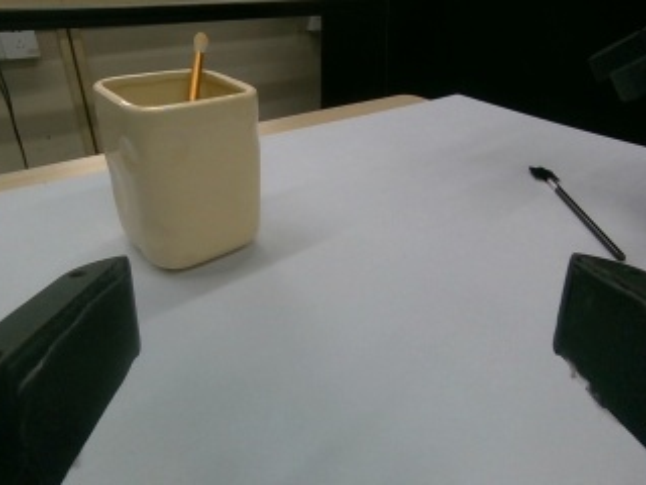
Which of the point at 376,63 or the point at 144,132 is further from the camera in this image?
the point at 376,63

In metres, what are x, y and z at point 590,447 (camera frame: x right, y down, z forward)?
(0.120, 0.092, 0.201)

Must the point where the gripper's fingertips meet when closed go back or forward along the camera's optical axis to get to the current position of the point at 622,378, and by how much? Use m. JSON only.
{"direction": "back", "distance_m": 0.038}

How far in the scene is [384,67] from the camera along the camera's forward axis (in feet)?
5.084

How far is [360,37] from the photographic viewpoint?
4.748 ft

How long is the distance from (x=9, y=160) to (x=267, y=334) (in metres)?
1.385

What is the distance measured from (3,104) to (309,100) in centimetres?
118.9

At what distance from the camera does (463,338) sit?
25.4 centimetres

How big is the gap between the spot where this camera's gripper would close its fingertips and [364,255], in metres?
0.206

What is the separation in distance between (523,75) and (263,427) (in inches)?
48.09

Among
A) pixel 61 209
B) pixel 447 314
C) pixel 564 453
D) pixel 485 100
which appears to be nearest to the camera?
pixel 564 453

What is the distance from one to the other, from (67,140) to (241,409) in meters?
1.437

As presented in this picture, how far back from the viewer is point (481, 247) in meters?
0.336

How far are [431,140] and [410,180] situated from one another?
123 mm

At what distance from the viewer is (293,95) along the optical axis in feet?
6.258

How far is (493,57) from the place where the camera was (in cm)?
121.3

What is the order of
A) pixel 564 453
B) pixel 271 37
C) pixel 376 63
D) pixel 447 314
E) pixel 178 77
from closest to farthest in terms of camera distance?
1. pixel 564 453
2. pixel 447 314
3. pixel 178 77
4. pixel 376 63
5. pixel 271 37

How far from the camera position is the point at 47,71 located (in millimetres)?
1228

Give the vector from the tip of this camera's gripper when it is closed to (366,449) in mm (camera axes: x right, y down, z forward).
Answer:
(15, 83, 78)

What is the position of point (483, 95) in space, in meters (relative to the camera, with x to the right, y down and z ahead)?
(0.461, -0.422, 1.281)

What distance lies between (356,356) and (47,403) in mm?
190

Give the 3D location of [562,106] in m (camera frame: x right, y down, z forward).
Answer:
(0.590, -0.337, 1.105)

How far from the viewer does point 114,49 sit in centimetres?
133.9

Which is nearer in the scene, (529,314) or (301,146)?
(529,314)

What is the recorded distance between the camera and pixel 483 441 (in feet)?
0.654

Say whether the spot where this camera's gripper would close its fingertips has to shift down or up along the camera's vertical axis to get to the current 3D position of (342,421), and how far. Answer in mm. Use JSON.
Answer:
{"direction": "down", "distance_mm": 75}

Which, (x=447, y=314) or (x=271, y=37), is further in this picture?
(x=271, y=37)
